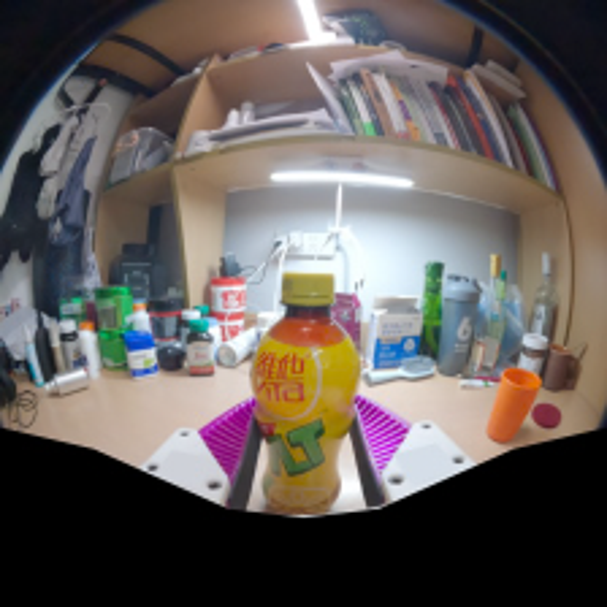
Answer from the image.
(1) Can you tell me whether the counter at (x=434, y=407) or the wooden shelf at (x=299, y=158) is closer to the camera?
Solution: the counter
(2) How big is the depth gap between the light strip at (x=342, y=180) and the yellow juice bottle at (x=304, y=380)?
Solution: around 35.4cm
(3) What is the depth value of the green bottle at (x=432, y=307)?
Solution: around 51.2cm
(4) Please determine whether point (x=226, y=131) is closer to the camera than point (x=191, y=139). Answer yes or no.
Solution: yes
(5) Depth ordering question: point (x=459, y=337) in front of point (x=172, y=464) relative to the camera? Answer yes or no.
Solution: no
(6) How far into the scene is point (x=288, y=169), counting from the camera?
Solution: around 48.9cm
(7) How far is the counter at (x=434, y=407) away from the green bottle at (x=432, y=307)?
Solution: around 26.1cm
